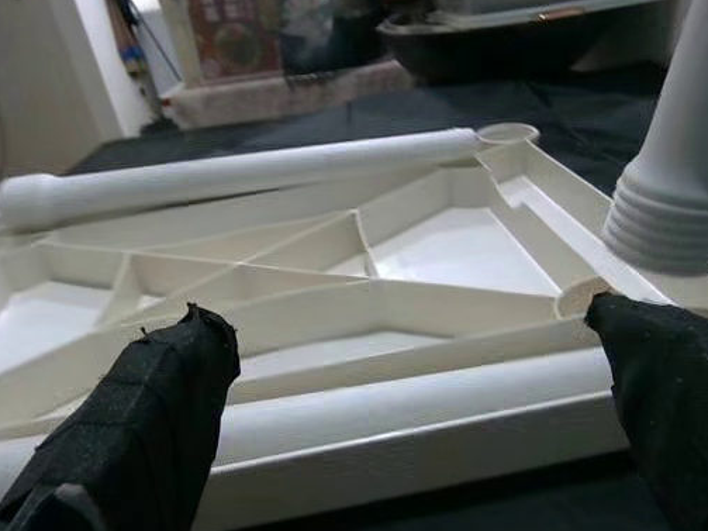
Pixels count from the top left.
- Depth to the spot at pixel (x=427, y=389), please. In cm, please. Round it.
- 21 cm.
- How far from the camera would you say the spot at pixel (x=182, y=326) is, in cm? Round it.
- 9 cm.
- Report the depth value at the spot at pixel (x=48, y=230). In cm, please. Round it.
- 45 cm.
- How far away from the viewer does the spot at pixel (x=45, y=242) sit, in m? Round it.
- 0.43 m.
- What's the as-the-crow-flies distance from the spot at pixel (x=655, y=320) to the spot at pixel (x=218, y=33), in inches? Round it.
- 44 in.
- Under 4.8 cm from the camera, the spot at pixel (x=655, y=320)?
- No.
